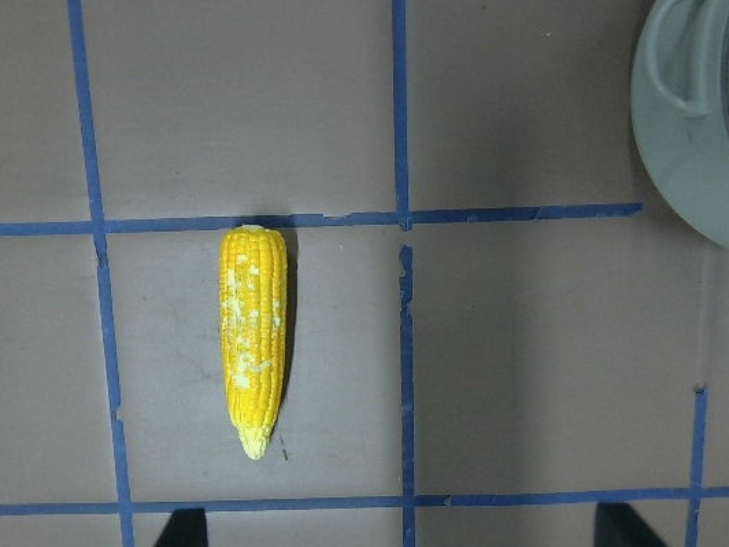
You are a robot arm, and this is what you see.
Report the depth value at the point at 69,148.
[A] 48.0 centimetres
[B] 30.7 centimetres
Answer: [A] 48.0 centimetres
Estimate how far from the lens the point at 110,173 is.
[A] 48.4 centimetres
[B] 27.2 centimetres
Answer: [A] 48.4 centimetres
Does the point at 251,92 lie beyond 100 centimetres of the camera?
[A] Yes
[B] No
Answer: [B] No
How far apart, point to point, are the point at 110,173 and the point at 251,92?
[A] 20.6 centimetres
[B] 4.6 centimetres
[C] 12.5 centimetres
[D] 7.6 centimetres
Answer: [C] 12.5 centimetres
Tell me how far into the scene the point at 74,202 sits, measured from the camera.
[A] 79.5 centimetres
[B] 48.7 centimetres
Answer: [B] 48.7 centimetres
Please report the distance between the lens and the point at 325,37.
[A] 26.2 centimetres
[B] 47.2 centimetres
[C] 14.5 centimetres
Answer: [B] 47.2 centimetres
